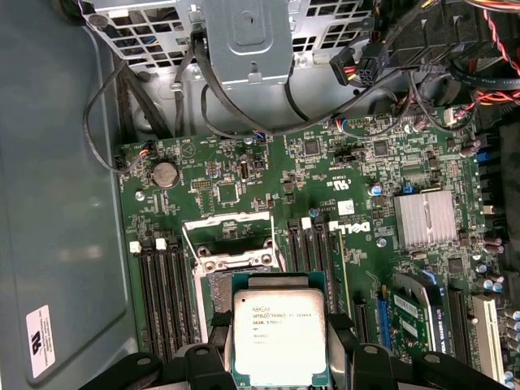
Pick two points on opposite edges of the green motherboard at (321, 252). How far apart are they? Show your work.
True span ≈ 29.6 cm
Opposite edges: (130, 269), (481, 239)
Span in pixels = √((481 - 130)² + (269 - 239)²) = 352 px
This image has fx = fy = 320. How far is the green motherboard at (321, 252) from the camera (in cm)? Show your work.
Distance = focal length · true span / span in pixels = 320 · 29.6 / 352 = 26.9 cm
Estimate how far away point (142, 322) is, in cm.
26.4
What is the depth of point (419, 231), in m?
0.259
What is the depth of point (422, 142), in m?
0.270
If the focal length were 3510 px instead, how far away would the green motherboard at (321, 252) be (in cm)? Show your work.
Distance = focal length · true span / span in pixels = 3510 · 29.6 / 352 = 295.2 cm
